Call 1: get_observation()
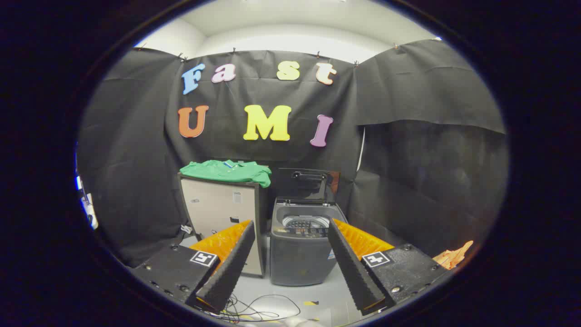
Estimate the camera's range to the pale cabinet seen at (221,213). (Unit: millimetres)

541

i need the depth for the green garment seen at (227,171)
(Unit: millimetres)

598

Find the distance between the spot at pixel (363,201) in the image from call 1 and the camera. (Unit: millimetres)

1049

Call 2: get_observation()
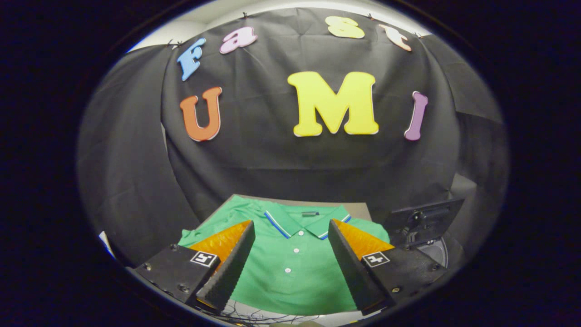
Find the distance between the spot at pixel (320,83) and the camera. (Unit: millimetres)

482

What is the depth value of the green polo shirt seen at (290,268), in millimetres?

159

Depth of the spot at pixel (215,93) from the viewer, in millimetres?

543

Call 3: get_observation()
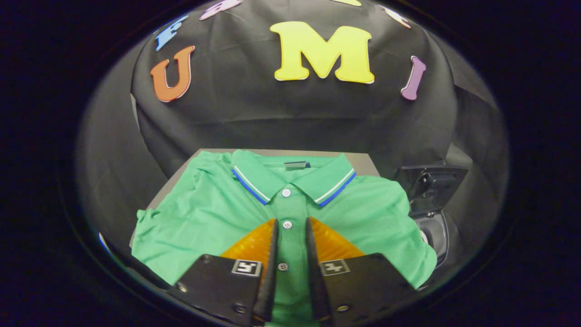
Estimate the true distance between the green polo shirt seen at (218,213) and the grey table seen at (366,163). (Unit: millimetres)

246

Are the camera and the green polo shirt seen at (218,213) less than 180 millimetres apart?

Yes.

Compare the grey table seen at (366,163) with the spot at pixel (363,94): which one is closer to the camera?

grey table seen at (366,163)

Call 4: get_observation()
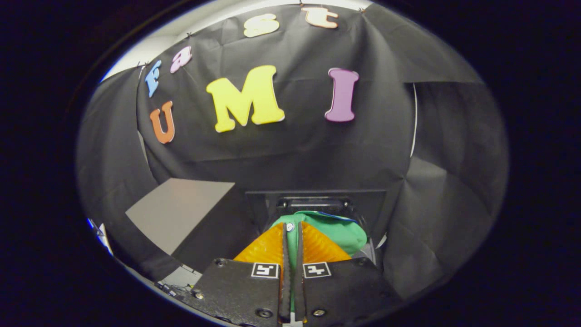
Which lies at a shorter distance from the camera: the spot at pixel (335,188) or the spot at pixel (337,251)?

spot at pixel (337,251)

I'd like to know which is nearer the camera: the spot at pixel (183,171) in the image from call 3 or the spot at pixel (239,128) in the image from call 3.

spot at pixel (183,171) in the image from call 3

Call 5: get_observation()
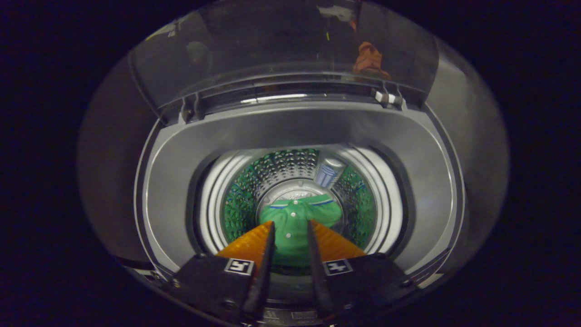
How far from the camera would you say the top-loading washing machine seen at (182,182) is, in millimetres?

158

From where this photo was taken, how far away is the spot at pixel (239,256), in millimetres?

72

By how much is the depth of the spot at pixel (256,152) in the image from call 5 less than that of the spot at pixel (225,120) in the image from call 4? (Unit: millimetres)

407

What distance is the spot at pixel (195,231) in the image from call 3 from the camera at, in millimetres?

115

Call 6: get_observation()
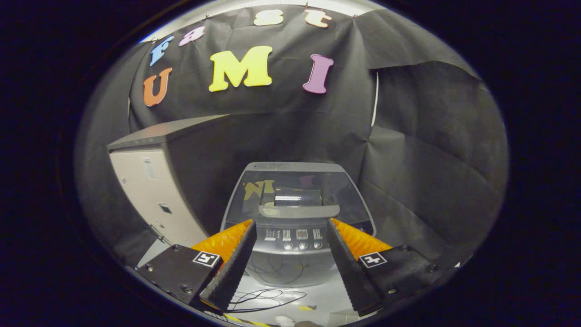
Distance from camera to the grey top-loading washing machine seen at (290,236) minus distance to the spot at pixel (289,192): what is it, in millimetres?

-177

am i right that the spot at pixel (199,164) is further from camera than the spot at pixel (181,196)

Yes.

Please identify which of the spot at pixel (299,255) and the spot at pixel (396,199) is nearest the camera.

spot at pixel (299,255)

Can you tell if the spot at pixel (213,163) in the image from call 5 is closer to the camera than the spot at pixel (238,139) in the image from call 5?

No.

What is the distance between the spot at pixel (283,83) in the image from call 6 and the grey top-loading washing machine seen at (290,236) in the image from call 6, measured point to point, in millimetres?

802

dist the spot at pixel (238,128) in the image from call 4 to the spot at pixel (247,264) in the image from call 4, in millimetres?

684

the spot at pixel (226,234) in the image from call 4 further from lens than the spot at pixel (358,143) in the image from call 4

No.

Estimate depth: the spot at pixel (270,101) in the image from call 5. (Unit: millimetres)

144

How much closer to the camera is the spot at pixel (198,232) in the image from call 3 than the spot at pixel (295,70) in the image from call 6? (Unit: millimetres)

532

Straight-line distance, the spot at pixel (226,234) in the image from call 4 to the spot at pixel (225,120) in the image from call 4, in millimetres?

564

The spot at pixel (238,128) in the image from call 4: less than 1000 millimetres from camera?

Yes.

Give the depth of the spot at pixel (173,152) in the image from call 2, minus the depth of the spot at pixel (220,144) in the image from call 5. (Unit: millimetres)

519

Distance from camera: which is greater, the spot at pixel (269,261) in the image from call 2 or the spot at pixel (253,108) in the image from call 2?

spot at pixel (253,108) in the image from call 2

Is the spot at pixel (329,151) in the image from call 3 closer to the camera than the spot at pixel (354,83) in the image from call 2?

No.

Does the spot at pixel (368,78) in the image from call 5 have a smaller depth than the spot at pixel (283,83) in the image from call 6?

Yes.

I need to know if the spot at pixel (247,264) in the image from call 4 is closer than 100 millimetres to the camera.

Yes.

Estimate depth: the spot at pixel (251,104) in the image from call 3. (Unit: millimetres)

488

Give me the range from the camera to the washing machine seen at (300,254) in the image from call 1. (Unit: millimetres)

577

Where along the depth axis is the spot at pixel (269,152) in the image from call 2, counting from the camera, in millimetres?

648

